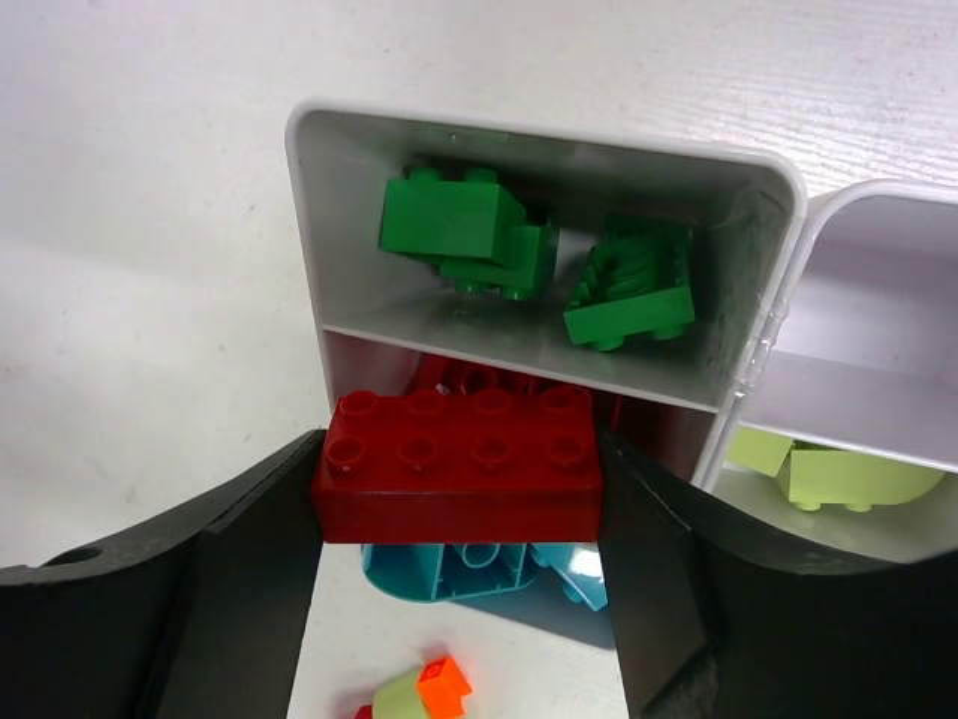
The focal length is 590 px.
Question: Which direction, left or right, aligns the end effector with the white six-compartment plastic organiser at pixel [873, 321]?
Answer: Right

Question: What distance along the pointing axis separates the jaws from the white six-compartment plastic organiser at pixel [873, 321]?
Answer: Approximately 67 millimeters

